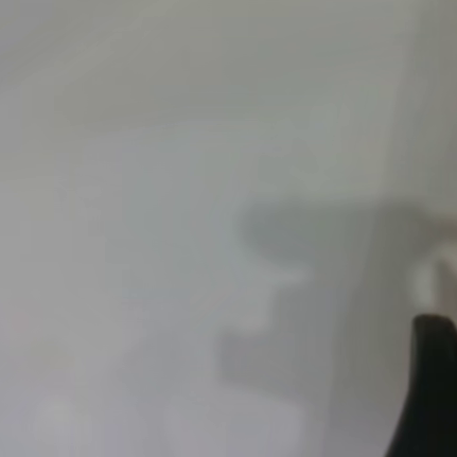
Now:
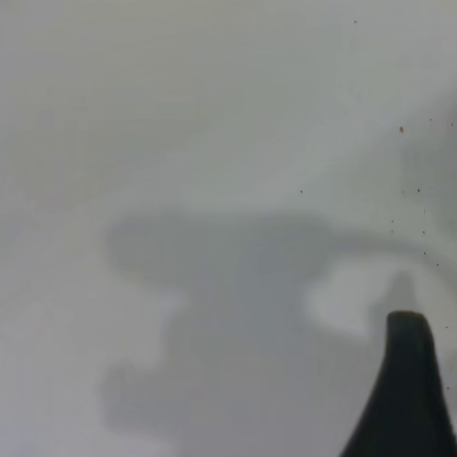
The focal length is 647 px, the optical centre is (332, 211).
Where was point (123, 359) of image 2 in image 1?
[278, 193]
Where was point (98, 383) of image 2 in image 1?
[254, 203]
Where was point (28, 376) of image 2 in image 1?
[209, 179]
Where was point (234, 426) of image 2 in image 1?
[340, 276]
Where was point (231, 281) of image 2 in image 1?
[377, 167]
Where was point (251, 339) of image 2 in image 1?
[376, 216]
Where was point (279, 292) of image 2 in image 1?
[411, 189]
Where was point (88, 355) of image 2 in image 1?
[255, 180]
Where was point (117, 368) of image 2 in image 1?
[271, 198]
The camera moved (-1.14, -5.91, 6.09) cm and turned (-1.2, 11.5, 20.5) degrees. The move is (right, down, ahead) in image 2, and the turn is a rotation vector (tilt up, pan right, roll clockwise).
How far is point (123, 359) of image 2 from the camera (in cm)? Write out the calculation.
Same point in image 1: (278, 193)
Lens distortion: small
Without the rotation = (278, 193) rotated by (1.2, -11.5, -20.5) degrees = (140, 223)
Disparity in y = 223 - 359 = -136 px
Pixels from centre = 223 - 211 = 12 px
Depth = (focal length · move down - pixels from centre · move ahead) / disparity = (647 · (-5.91) - 12 · 6.09) / (-136) = (-3823.77 - 73.08) / (-136) = -3896.85 / (-136) = 28.7 cm
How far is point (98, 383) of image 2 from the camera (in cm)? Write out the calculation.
Same point in image 1: (254, 203)
Lens distortion: small
Without the rotation = (254, 203) rotated by (1.2, -11.5, -20.5) degrees = (120, 242)
Disparity in y = 242 - 383 = -141 px
Pixels from centre = 242 - 211 = 31 px
Depth = (focal length · move down - pixels from centre · move ahead) / disparity = (647 · (-5.91) - 31 · 6.09) / (-141) = (-3823.77 - 188.79) / (-141) = -4012.56 / (-141) = 28.5 cm
